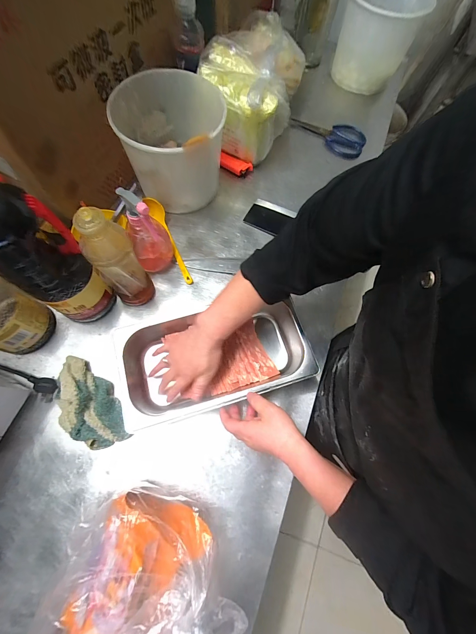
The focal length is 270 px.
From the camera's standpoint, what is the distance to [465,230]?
195 mm

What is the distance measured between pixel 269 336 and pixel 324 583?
41.91 inches

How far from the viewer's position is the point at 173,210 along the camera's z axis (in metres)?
0.620

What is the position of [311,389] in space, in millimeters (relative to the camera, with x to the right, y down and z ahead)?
(140, 138, 522)

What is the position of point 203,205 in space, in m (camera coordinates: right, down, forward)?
(-0.078, -0.255, 0.621)

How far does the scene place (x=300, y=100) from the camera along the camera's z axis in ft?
2.409

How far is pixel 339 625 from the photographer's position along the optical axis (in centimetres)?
94.2

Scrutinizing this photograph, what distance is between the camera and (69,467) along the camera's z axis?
0.448m

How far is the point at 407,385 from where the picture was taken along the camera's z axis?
221mm

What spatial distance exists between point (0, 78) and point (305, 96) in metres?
0.699

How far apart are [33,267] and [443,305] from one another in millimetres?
447

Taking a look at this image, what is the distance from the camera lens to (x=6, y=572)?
0.395 metres

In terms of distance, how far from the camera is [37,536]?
412 mm

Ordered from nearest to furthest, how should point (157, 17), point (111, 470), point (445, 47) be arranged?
point (111, 470), point (157, 17), point (445, 47)

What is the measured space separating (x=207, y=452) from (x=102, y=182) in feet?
1.894

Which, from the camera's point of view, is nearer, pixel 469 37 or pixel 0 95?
pixel 0 95

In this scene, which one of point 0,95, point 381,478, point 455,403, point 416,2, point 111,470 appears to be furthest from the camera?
point 416,2

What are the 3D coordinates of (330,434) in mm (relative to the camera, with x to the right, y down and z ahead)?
(147, 187, 434)

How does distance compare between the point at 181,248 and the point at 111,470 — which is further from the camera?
the point at 181,248

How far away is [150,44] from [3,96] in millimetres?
362

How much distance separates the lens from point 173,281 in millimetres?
571

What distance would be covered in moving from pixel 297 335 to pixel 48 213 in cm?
40.5

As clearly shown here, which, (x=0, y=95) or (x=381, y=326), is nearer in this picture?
(x=381, y=326)
